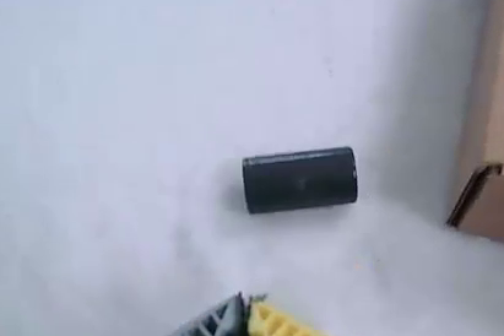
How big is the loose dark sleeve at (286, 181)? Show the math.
Actual size ≈ 3.5 cm
Opposite edges: (244, 186), (355, 174)
Apparent size = sqrt((355 - 244)^2 + (186 - 174)^2) = 112 px
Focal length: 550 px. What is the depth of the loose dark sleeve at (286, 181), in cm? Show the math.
Depth = focal length * actual size / apparent size = 550 * 3.5 / 112 = 17.2 cm
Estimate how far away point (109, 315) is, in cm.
17.7
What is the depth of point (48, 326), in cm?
17.8
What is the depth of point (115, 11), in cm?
22.3
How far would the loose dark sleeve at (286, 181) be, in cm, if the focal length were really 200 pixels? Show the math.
Depth = focal length * actual size / apparent size = 200 * 3.5 / 112 = 6.2 cm
